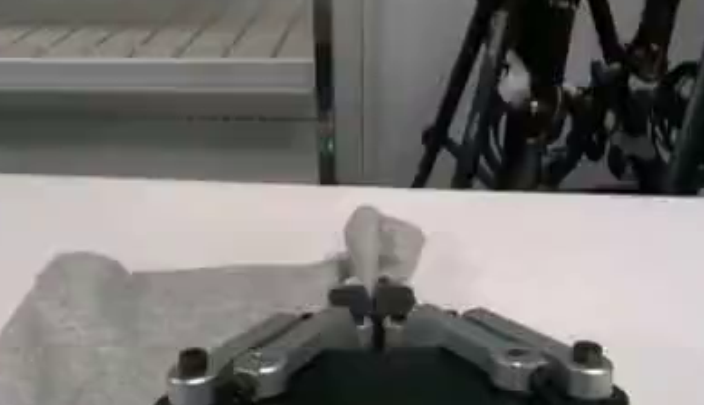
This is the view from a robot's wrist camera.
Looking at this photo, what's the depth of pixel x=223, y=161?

43.5 inches

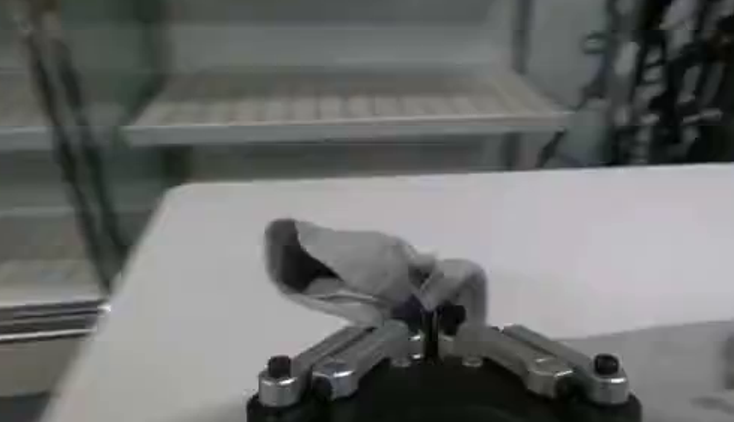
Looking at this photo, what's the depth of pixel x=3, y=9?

45.2 inches

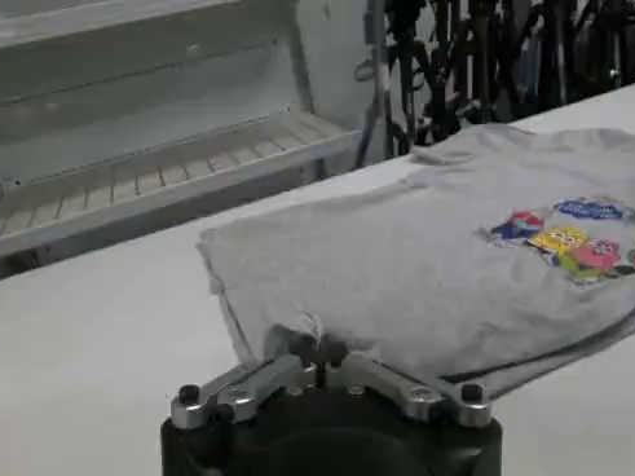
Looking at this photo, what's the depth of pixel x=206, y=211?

51.6 inches

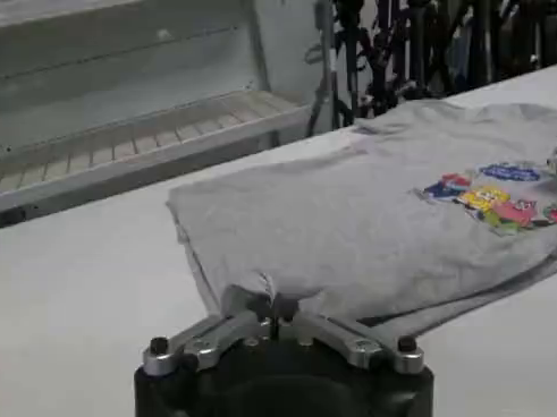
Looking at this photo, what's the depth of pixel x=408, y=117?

26.7 inches

